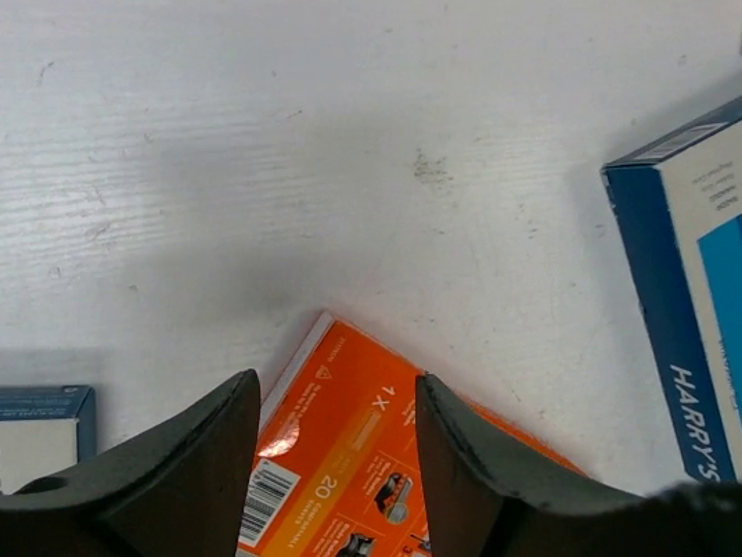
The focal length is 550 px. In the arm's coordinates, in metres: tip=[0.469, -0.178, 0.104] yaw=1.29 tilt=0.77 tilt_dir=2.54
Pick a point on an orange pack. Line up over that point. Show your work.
Orange pack: pixel (334, 513)
Going straight down, the gripper lands at: (288, 328)
Offset right in the image: about 0.014 m
Offset up in the image: about -0.073 m
Image right, in the arm's axes = (cos(yaw), sin(yaw)) = (cos(1.29), sin(1.29)) = (0.277, 0.961)
Image up, in the arm's axes = (-sin(yaw), cos(yaw)) = (-0.961, 0.277)
Move = offset right * image right + offset up * image up = 0.014 * (0.277, 0.961) + (-0.073) * (-0.961, 0.277) = (0.074, -0.007) m
Target = tip + move = (0.469, -0.178) + (0.074, -0.007) = (0.543, -0.185) m
Distance to move = sqrt(0.074^2 + (-0.007)^2) = 0.074 m
Lined up to begin with (within 0.02 m)? 0.074 >= 0.02, so no
